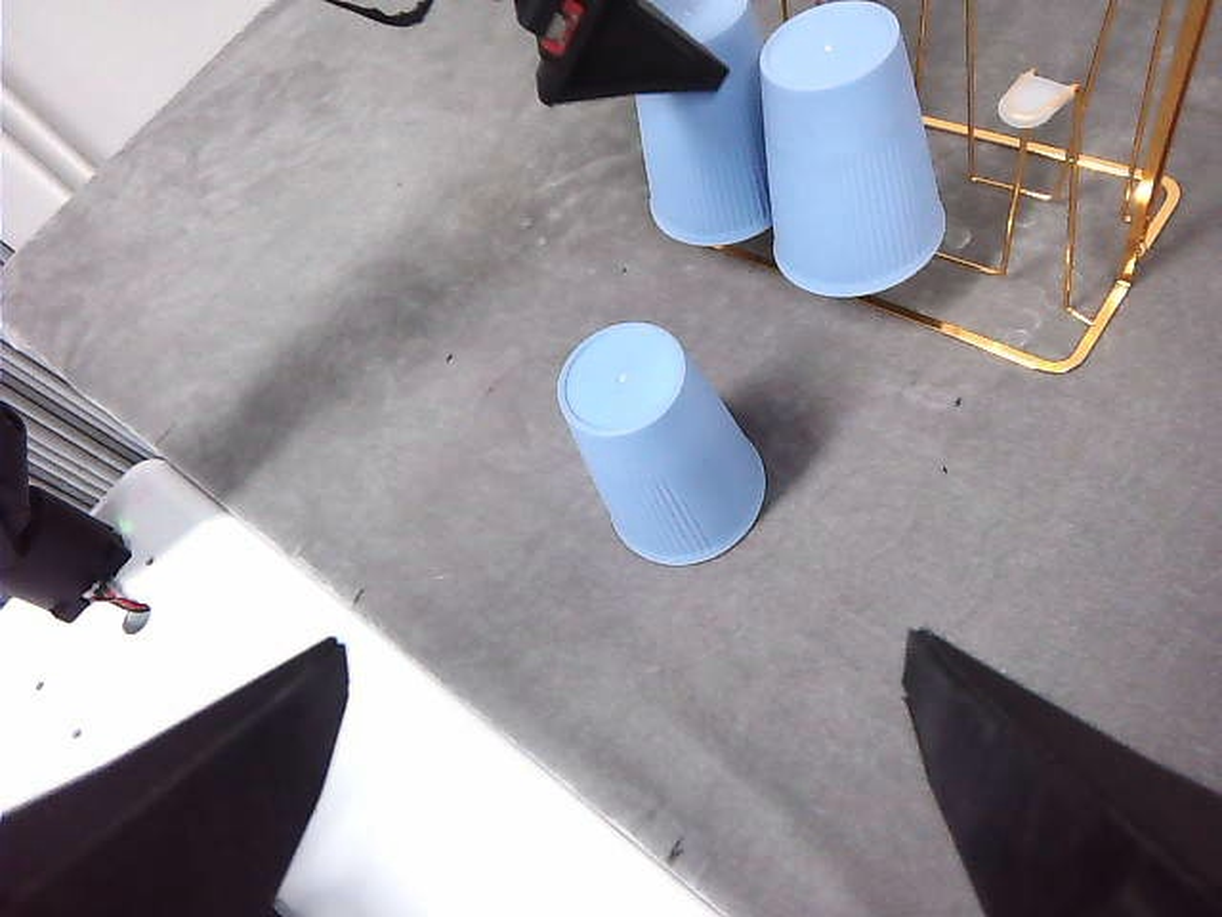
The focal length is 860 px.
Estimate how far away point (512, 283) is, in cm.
55.6
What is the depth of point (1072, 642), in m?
0.355
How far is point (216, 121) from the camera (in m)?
0.766
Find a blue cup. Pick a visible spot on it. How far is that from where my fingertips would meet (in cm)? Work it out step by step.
Where the fingertips would meet: pixel (633, 662), depth ≈ 12.3 cm
Blue cup: pixel (676, 472), depth ≈ 36.6 cm
Forward = object depth - fingertip depth = 36.6 - 12.3 = 24.3 cm
Right of the fingertips ≈ 2.1 cm
Down from the fingertips ≈ -2.2 cm
Distance = √(forward² + right² + down²) = √(24.3² + 2.1² + (-2.2)²) = 24.5 cm
